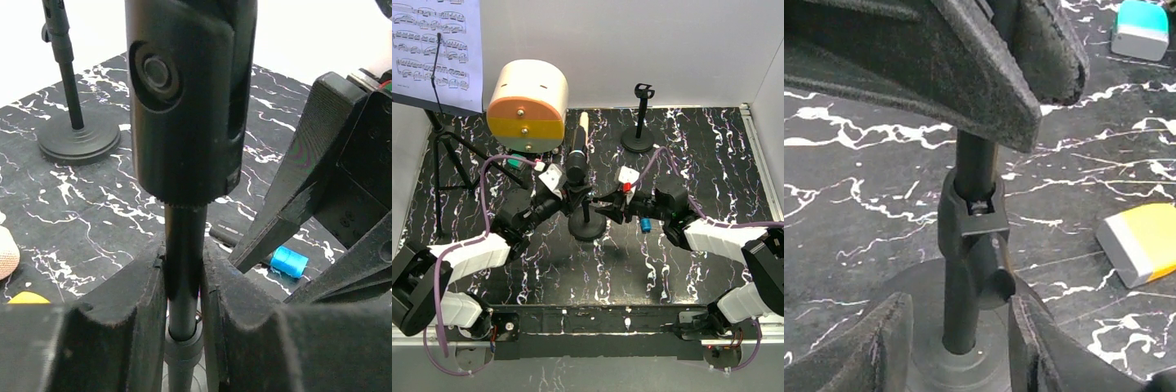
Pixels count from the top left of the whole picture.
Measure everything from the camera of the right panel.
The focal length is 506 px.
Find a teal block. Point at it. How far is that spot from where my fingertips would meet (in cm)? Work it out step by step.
Where the fingertips would meet: at (956, 303), depth: about 14.9 cm
Teal block: at (1139, 27), depth: about 40.7 cm
Forward = object depth - fingertip depth = 40.7 - 14.9 = 25.8 cm
Right of the fingertips: about 13.4 cm
Down from the fingertips: about -19.3 cm
Total distance = sqrt(forward^2 + right^2 + down^2) = sqrt(25.8^2 + 13.4^2 + (-19.3)^2) = 34.9 cm
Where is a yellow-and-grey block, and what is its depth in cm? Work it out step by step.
Location: (1148, 242)
Edge pixels: (1130, 208), (1169, 273)
Apparent size = sqrt((1169 - 1130)^2 + (273 - 208)^2) = 76 px
Real size: about 4.6 cm
Distance from the camera = focal length * real size / apparent size = 506 * 4.6 / 76 = 30.6 cm
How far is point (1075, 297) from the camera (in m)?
0.30
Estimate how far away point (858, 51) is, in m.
0.12
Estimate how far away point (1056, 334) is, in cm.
10.8
